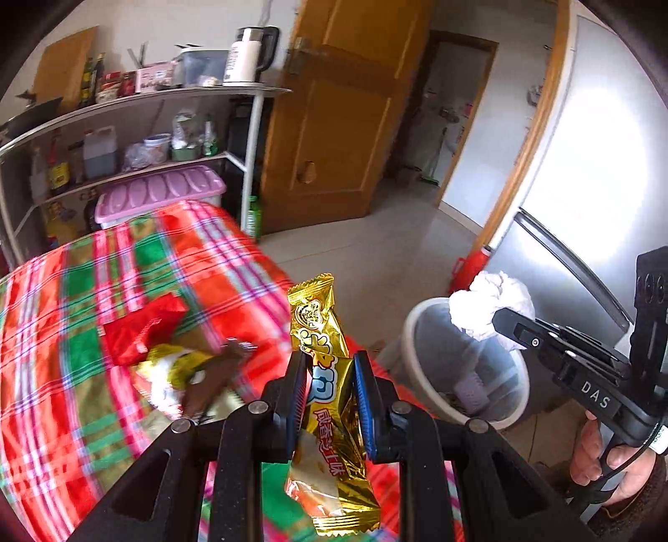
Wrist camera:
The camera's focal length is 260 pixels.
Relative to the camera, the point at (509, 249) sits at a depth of 576 mm.
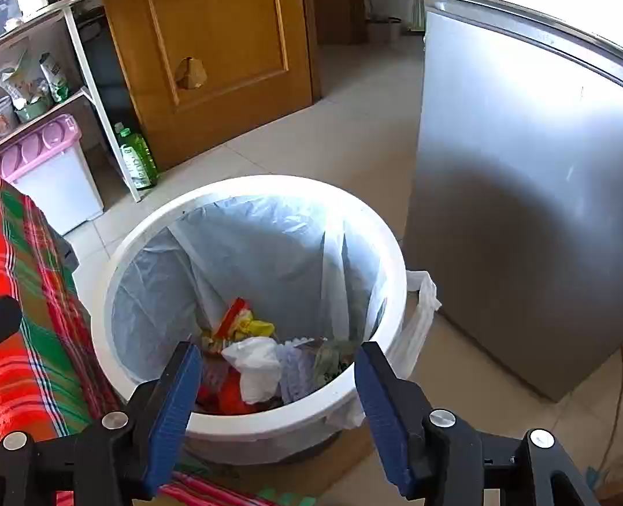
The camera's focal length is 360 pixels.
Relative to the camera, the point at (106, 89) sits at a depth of 1020 mm.
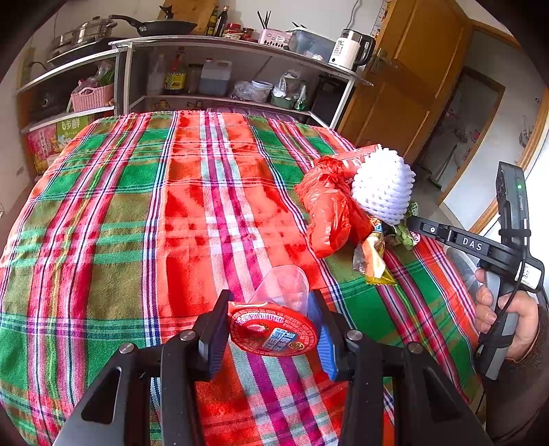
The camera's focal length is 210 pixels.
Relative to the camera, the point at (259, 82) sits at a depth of 997 mm.
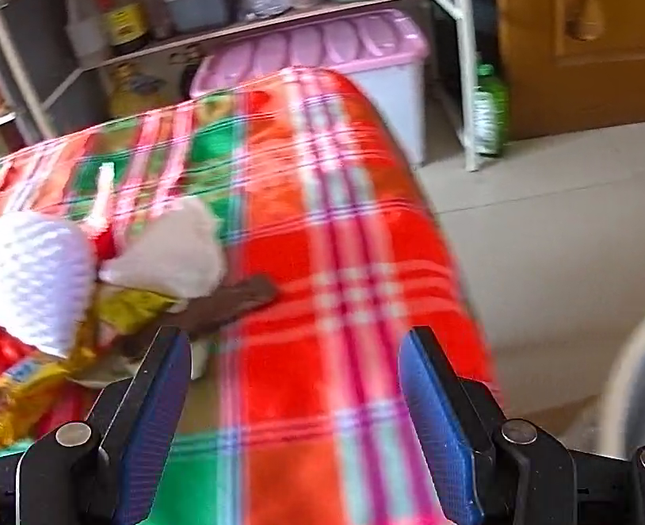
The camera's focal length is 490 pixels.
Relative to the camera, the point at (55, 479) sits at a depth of 62 mm.
